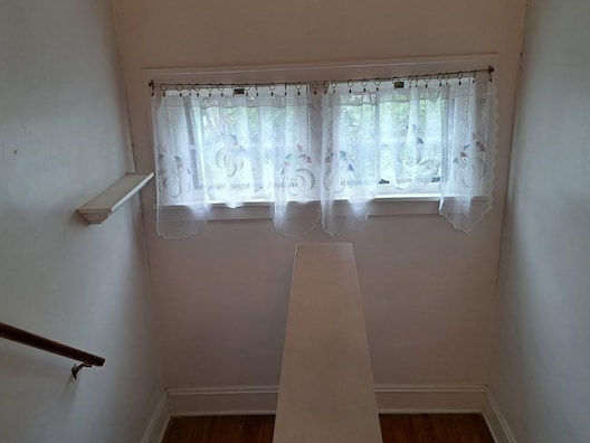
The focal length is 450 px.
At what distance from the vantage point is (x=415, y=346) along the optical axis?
2624 millimetres

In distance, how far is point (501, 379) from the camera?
247 centimetres

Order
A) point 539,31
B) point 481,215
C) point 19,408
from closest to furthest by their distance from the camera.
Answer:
1. point 19,408
2. point 539,31
3. point 481,215

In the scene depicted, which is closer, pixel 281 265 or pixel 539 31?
pixel 539 31

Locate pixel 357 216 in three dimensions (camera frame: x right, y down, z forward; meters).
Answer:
(0.32, -0.03, 2.33)

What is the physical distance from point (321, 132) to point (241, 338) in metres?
1.28

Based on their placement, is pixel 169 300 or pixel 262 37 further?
pixel 169 300

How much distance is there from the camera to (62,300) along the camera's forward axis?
5.12ft

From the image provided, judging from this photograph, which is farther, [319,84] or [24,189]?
[319,84]

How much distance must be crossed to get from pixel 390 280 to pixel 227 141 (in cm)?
116

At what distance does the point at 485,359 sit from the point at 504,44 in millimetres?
1715

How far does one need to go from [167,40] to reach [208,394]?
2.02 meters

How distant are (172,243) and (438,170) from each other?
1458 mm

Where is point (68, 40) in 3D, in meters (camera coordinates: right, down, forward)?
(-0.86, -0.68, 1.66)

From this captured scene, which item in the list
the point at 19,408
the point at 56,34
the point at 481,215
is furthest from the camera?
the point at 481,215

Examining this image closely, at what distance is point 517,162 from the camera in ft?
7.06

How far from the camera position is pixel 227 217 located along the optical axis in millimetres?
2377

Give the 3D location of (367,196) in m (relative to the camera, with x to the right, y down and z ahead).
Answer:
(0.36, -0.13, 2.27)

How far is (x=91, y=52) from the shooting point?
185 cm

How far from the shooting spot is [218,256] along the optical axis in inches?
97.1

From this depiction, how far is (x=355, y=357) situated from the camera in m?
1.21

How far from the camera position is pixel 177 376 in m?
2.72

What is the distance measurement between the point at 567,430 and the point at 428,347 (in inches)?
35.1
